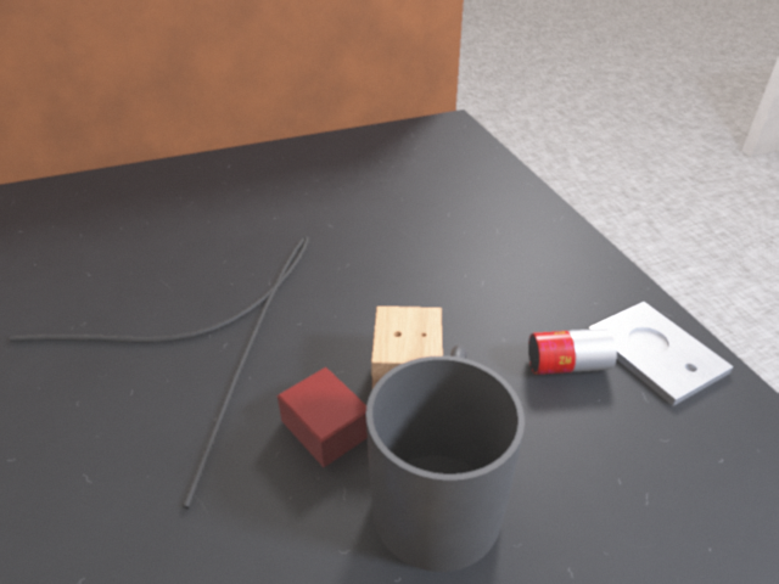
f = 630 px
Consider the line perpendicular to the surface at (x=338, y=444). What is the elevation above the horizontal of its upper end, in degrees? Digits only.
0
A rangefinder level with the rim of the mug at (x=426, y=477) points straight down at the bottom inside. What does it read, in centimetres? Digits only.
9.5
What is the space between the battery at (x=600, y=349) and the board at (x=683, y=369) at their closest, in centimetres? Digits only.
0.7
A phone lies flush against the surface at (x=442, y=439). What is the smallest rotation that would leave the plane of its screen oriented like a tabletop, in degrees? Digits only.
88
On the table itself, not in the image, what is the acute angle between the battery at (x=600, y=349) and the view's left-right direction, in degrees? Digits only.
5
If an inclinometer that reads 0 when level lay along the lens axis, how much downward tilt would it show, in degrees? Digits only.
40
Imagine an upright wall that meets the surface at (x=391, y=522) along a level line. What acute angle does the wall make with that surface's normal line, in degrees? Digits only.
89
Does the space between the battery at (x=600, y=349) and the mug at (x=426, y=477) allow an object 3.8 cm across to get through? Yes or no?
yes
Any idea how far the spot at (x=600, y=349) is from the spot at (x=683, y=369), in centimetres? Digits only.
7.2
